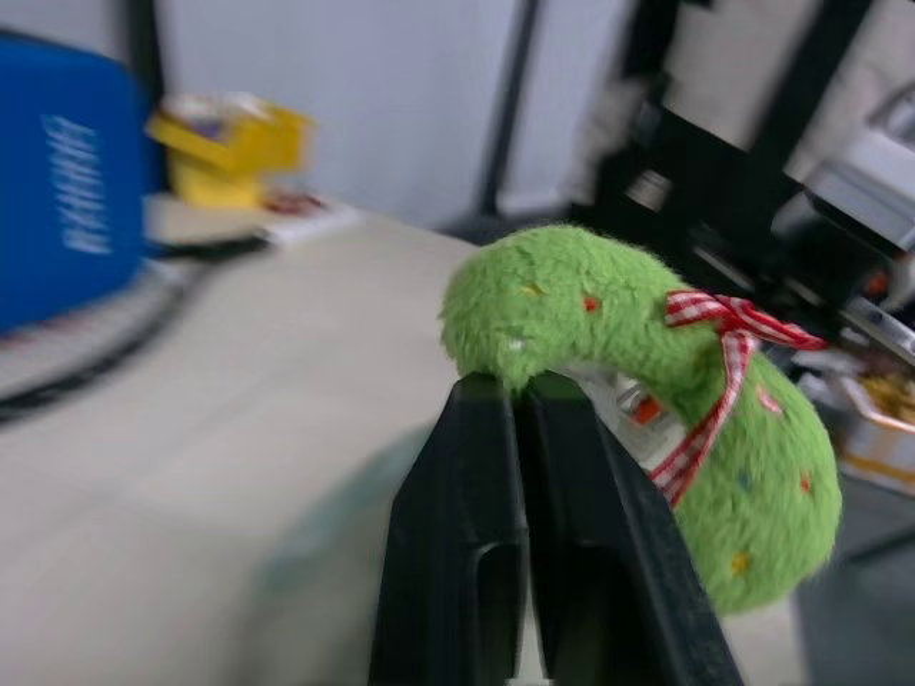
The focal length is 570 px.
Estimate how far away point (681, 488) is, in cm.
10.2
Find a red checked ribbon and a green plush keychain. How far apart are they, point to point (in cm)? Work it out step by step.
Red checked ribbon: at (745, 325), depth ≈ 10.7 cm
Green plush keychain: at (554, 296), depth ≈ 9.9 cm
Offset in the image plane ≈ 3.9 cm
Depth offset = 10.7 - 9.9 = 0.8 cm
Distance = sqrt(offset in the image plane^2 + depth offset^2) = sqrt(3.9^2 + 0.8^2) = 4.0 cm
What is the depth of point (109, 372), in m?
0.38
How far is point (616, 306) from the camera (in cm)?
10.5
